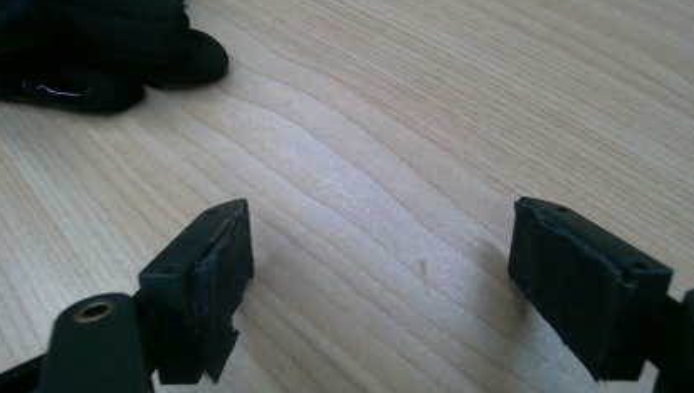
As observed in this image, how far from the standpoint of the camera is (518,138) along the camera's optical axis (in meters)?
0.127

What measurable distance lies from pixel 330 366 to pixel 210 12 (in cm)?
15.4

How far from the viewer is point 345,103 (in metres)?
0.136

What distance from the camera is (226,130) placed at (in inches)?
5.09

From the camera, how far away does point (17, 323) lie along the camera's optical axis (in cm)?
9.7

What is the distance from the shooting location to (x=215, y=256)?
6.7 cm

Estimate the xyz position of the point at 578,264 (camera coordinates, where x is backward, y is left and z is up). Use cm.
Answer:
(-6.6, -4.2, -1.2)

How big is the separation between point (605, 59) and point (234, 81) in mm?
150

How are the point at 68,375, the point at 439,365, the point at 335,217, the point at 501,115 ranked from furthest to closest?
1. the point at 501,115
2. the point at 335,217
3. the point at 439,365
4. the point at 68,375

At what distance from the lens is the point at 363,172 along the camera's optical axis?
12.1cm

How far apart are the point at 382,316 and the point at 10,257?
108 mm

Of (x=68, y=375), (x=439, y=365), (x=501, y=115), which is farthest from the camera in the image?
(x=501, y=115)

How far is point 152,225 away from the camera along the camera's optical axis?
0.111m

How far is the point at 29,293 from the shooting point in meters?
0.101

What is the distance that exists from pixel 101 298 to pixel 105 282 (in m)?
0.050

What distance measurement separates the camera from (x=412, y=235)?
11.0 cm

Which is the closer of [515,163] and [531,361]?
[531,361]

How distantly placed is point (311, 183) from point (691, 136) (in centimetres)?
13.5

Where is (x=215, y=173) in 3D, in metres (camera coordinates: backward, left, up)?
(-0.120, 0.043, 0.007)

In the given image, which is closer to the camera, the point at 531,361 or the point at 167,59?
the point at 531,361

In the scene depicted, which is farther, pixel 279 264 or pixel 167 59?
pixel 167 59

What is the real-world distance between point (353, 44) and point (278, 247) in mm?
93

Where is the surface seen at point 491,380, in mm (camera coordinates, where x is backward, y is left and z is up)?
(-91, -36, -46)
